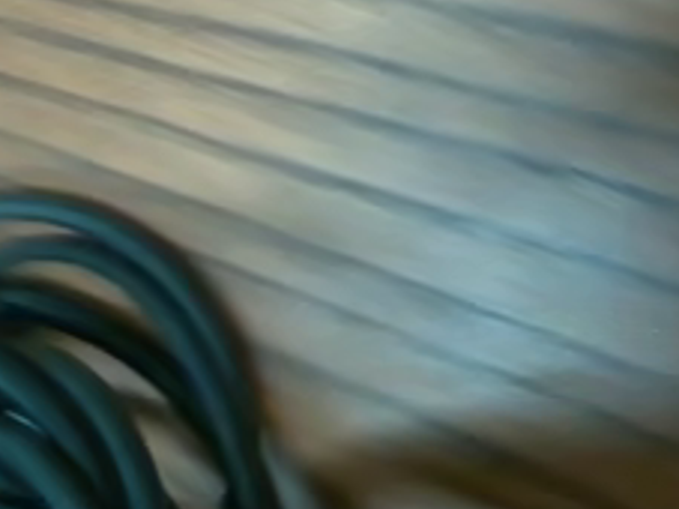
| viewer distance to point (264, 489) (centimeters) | 11.9 |
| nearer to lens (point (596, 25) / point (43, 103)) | point (596, 25) |
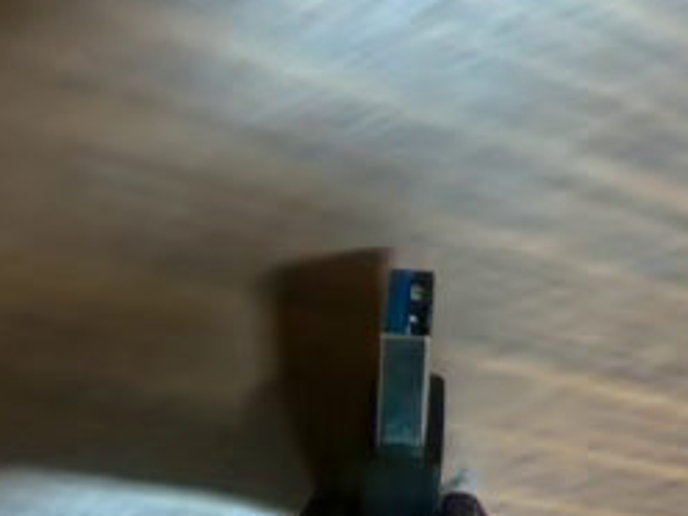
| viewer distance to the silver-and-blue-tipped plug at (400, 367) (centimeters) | 8.9 |
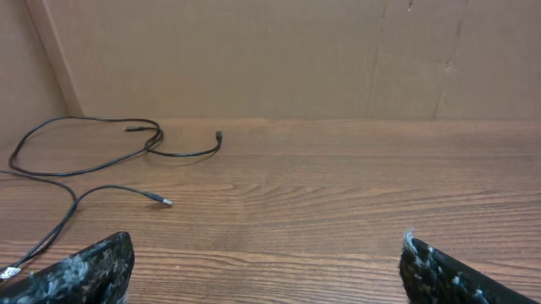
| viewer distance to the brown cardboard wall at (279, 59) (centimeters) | 56.6 |
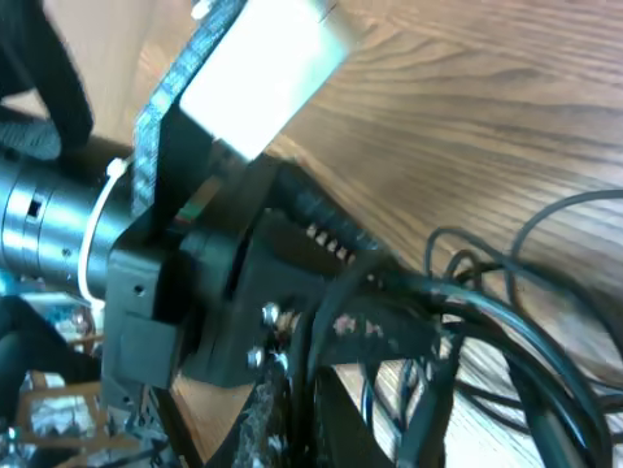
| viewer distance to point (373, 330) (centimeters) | 14.9 |
